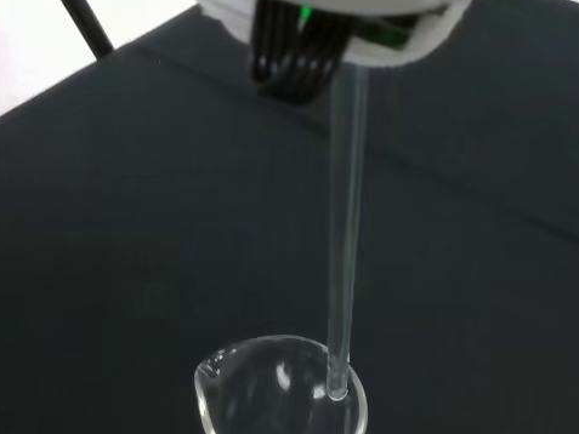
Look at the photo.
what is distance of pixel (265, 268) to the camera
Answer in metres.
0.48 m
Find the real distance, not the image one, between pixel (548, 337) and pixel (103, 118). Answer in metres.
0.36 m
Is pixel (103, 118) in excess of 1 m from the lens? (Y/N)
N
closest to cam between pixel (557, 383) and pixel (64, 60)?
pixel (557, 383)
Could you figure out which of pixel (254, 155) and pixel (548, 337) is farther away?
pixel (254, 155)
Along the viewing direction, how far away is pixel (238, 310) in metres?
0.45 m
